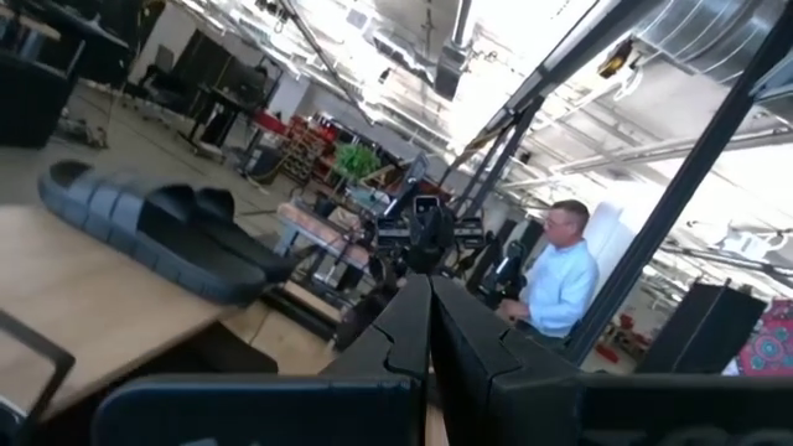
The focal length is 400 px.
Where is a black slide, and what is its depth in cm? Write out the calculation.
Pixel: (128, 209)
Edges: (56, 164), (265, 282)
Size in pixels = √((265 - 56)² + (282 - 164)²) = 240 px
Real size ≈ 25.1 cm
Distance = focal length · real size / size in pixels = 400 · 25.1 / 240 = 41.8 cm
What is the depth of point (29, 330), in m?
0.206
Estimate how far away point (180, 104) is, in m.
4.701
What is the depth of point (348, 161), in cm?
201.9
